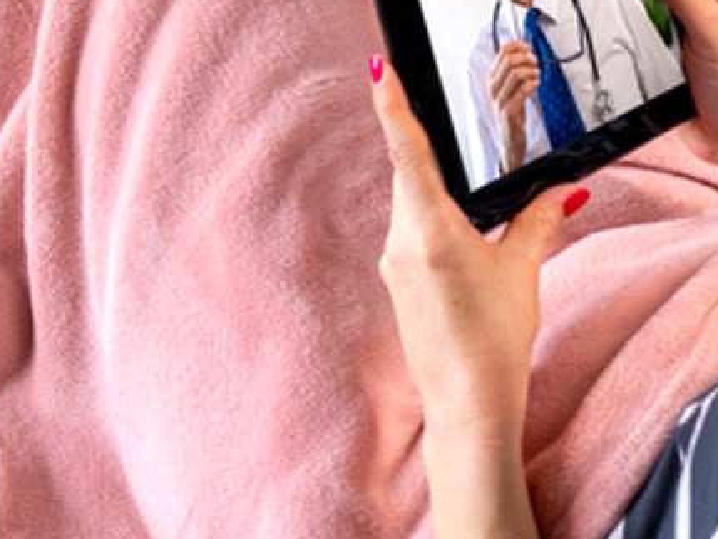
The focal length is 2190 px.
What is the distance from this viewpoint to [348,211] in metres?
1.25

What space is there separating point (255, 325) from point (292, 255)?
0.14 feet

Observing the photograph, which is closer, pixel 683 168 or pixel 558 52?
pixel 558 52

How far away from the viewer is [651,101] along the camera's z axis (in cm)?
118

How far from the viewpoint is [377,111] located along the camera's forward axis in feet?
3.67

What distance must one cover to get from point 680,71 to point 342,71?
0.19 metres

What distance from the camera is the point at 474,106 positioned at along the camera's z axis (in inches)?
43.2

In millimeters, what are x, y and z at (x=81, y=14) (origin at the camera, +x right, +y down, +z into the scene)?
(-164, -150, 1291)

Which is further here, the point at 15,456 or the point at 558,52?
the point at 15,456

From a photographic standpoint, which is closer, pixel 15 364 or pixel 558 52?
pixel 558 52

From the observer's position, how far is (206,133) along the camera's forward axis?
4.06 ft

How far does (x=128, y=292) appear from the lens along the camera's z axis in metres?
1.25

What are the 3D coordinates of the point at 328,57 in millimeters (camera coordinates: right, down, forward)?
(-17, -121, 1249)

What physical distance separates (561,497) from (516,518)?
72 mm

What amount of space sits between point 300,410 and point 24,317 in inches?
9.8

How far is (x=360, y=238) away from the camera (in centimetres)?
124

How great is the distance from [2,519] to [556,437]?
36 centimetres

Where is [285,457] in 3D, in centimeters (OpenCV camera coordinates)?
(-4, 10, 118)

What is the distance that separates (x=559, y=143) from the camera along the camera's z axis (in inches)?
44.5

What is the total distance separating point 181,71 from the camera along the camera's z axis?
124 cm

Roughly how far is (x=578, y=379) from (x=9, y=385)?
0.39 m
